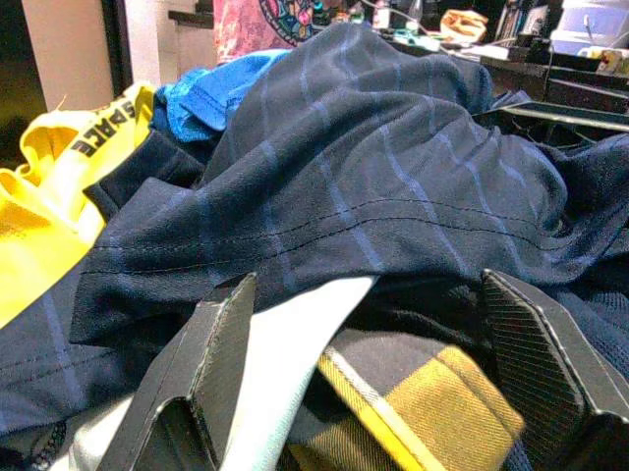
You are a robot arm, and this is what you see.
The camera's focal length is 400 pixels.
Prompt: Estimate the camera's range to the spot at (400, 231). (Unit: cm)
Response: 11.0 centimeters

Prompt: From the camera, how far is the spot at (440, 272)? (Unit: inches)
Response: 4.1 inches

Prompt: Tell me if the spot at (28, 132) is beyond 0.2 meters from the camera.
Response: yes

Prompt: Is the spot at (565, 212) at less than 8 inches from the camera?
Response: yes

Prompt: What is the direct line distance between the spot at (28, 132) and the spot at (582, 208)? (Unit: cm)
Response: 33.6 centimeters

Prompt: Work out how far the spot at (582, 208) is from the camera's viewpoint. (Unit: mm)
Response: 146 millimeters

